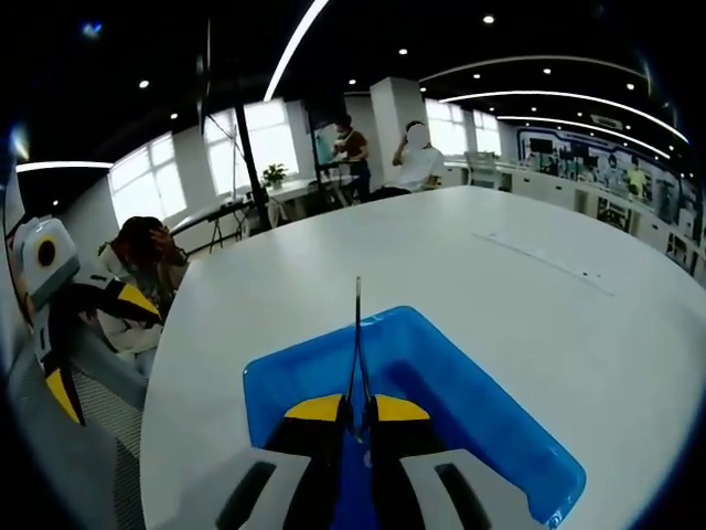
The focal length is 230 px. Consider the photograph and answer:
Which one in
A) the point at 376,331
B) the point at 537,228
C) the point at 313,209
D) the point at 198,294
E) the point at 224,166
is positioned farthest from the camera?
the point at 224,166

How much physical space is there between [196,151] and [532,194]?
490.5 cm

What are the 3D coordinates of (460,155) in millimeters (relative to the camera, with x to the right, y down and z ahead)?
(2669, -3274, 4840)

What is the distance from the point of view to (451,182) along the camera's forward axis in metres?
2.684

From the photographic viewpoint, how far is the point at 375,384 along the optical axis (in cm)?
16.3

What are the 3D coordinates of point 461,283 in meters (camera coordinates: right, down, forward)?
(0.131, -0.001, 0.268)

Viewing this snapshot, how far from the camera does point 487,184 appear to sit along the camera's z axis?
7.522 ft

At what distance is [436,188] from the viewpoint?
1.897 metres

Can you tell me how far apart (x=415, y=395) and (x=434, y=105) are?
19.761 feet

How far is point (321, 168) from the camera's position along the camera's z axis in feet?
5.556

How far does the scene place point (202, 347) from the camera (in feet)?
0.745

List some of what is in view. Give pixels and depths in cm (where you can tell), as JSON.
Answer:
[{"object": "container", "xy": [463, 402], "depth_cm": 11.4}, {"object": "tweezers", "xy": [357, 328]}]

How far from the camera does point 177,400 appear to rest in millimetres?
158

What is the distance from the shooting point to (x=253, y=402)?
110 millimetres

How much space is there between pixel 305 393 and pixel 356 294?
0.465 feet

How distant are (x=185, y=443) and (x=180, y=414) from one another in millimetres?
35

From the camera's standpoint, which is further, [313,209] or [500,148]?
[500,148]

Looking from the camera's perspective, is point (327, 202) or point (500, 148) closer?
point (327, 202)
